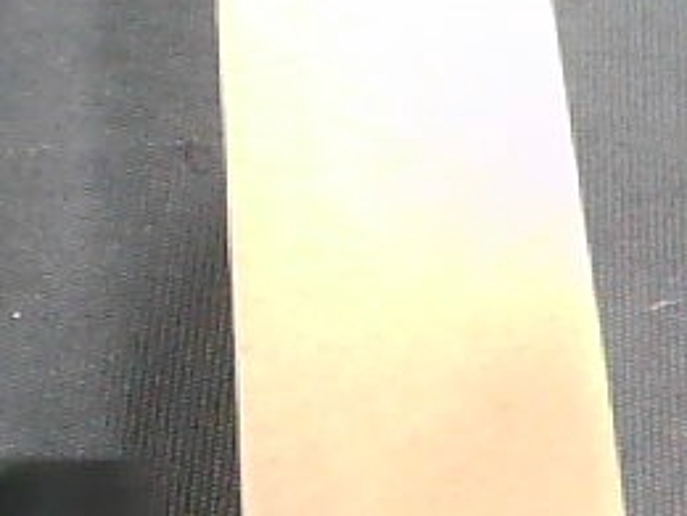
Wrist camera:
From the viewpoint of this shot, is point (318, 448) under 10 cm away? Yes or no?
No
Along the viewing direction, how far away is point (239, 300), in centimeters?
It's roughly 21.4 cm from the lens.
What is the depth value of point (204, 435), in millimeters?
About 343 mm.
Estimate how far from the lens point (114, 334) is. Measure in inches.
13.8 in from the camera.
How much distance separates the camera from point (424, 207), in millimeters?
Maybe 219 mm.
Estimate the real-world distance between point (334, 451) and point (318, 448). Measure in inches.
approx 0.1 in
